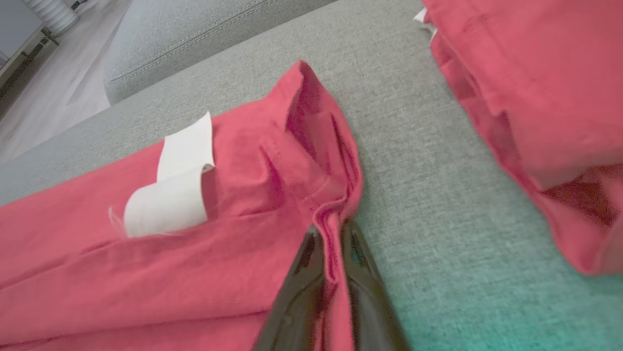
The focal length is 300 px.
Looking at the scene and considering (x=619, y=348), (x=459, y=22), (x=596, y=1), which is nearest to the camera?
(x=619, y=348)

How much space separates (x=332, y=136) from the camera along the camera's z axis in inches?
4.28

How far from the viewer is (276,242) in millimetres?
97

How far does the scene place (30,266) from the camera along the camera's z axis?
12.2 cm

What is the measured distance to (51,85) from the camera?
1863mm

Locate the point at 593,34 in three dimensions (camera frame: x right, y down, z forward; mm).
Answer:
(77, -39, 77)

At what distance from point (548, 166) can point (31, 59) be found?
3495 mm

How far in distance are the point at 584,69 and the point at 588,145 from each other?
0.025 metres

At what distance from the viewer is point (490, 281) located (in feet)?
0.243

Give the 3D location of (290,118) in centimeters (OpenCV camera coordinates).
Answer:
(-0.7, -2.0, 11.1)

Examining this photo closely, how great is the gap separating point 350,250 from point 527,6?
0.101 metres

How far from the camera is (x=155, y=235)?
0.356ft

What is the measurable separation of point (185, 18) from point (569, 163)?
465 mm

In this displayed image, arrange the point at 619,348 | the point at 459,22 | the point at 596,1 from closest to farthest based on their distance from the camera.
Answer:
the point at 619,348 < the point at 596,1 < the point at 459,22

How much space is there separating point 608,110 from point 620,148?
1.0 centimetres

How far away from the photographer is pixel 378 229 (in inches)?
3.71

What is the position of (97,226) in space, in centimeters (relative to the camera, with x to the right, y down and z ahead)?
(-8.9, 2.1, 12.5)

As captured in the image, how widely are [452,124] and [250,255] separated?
0.087 metres

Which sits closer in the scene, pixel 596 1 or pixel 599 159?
pixel 599 159

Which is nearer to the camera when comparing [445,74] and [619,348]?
[619,348]

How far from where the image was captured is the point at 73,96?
158.2 centimetres

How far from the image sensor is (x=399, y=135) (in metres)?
0.115

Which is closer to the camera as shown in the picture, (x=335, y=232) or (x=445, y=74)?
(x=335, y=232)
